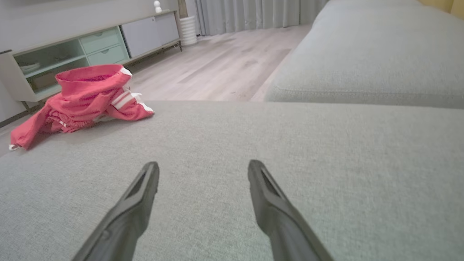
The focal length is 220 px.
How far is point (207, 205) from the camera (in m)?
0.20
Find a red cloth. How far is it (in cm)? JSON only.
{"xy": [96, 98], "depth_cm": 37.7}
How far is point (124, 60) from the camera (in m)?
2.30
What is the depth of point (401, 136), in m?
0.23
